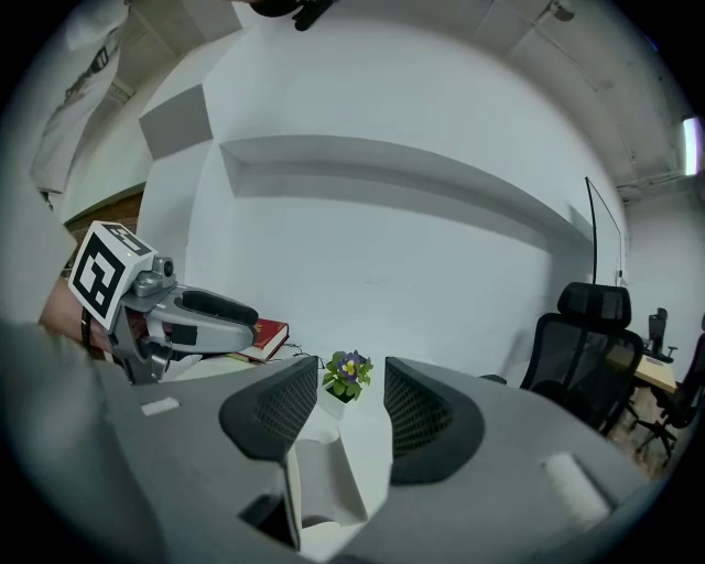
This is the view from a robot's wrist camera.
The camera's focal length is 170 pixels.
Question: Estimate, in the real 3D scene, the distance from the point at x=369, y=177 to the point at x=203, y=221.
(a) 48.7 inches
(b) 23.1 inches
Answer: (b)

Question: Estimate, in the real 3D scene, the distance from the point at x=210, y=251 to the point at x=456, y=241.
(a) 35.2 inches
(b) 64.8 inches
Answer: (a)

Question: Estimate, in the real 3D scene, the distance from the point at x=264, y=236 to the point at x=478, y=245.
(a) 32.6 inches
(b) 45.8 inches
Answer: (a)

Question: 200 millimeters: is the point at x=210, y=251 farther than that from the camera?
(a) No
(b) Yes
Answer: (b)

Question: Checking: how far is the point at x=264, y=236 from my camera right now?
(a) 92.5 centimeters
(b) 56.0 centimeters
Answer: (b)

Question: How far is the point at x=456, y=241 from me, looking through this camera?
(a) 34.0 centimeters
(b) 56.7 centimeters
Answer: (b)

